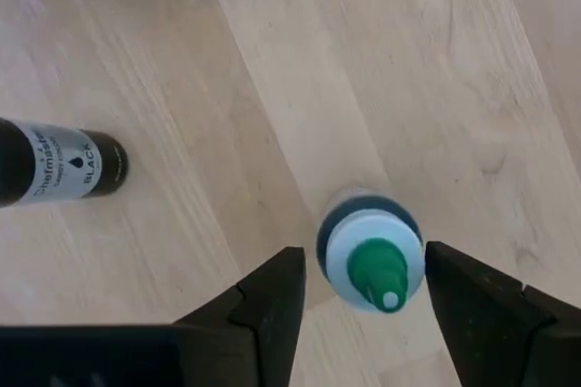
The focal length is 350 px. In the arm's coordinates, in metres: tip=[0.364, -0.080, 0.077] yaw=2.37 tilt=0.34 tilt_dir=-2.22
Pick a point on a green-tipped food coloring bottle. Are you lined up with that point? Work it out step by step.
Green-tipped food coloring bottle: at (373, 258)
Spot straight below the gripper: (367, 253)
Offset right in the image ≈ 0.000 m
Offset up in the image ≈ 0.004 m
Image right, in the arm's axes = (cos(yaw), sin(yaw)) = (cos(2.37), sin(2.37)) = (-0.717, 0.697)
Image up, in the arm's axes = (-sin(yaw), cos(yaw)) = (-0.697, -0.717)
Move = offset right · image right + offset up · image up = 0.000 · (-0.717, 0.697) + 0.004 · (-0.697, -0.717) = (-0.003, -0.003) m
Goal = tip + move = (0.364, -0.080) + (-0.003, -0.003) = (0.361, -0.083) m
Length of the move = √((-0.003)² + (-0.003)²) = 0.004 m
Lined up (within 0.02 m)? 0.004 < 0.02, so yes
